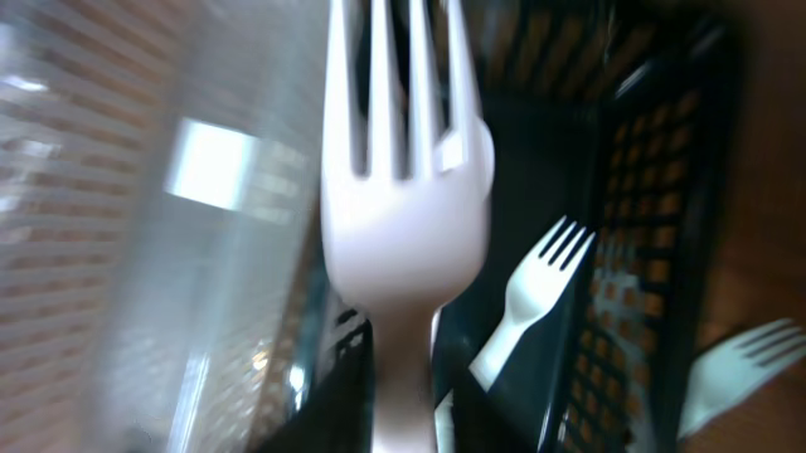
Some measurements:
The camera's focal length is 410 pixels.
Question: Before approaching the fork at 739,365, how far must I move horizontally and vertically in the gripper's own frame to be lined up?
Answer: right: 17.3 cm and down: 8.0 cm

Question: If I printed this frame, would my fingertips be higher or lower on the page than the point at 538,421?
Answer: higher

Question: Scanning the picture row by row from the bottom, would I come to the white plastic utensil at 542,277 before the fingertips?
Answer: no

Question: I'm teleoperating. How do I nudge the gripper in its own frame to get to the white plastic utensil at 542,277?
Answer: right: 7.4 cm, down: 4.2 cm and forward: 11.1 cm

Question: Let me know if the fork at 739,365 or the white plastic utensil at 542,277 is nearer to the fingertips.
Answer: the white plastic utensil

